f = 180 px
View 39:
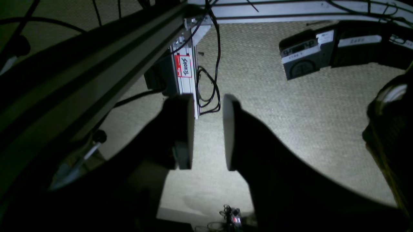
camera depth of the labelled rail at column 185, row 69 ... 574 millimetres
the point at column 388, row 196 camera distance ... 918 millimetres
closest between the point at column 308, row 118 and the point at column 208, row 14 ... The point at column 208, row 14
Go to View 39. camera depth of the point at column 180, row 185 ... 1214 millimetres
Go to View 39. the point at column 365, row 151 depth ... 748 millimetres
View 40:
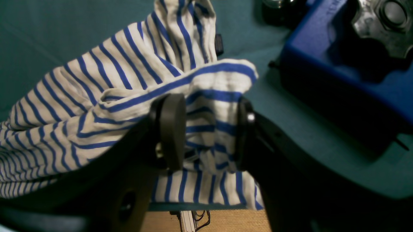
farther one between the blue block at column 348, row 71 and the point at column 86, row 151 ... The point at column 86, row 151
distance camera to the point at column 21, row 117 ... 237 millimetres
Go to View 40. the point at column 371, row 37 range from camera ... 113 millimetres
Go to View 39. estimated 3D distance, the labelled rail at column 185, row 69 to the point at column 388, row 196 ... 1232 millimetres
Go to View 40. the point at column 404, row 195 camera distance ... 160 millimetres
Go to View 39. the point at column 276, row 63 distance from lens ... 573 millimetres
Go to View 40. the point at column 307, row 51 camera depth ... 141 millimetres
